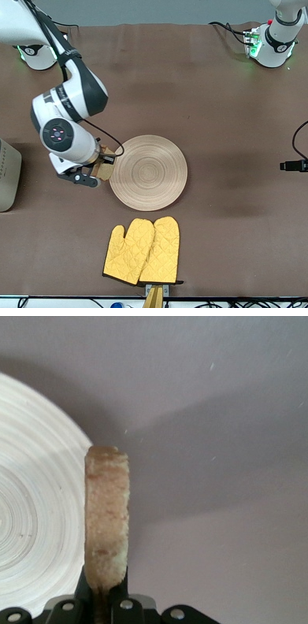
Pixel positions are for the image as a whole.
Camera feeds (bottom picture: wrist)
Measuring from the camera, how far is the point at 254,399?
297 mm

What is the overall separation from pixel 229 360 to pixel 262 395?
0.047 meters

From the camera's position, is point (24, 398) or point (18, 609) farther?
point (24, 398)

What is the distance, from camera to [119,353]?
0.272 m

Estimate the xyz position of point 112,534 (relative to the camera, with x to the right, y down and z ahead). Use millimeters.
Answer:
(-17, 26, 123)

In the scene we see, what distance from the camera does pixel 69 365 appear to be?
0.886 feet

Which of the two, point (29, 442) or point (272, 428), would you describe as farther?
point (272, 428)

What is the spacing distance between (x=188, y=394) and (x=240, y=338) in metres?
0.066

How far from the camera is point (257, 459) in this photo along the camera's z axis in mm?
316

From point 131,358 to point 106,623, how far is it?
222 millimetres

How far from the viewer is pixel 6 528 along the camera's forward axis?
11.42 inches

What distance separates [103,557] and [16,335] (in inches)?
8.96

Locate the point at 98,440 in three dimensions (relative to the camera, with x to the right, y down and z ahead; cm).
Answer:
(-5.5, -2.8, 29.3)

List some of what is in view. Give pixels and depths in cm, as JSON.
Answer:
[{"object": "toast", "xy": [106, 516], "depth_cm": 12.2}]

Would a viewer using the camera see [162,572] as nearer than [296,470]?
No

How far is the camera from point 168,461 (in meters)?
0.307

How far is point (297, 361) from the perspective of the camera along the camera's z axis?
0.291m

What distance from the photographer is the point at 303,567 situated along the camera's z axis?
1.189 feet
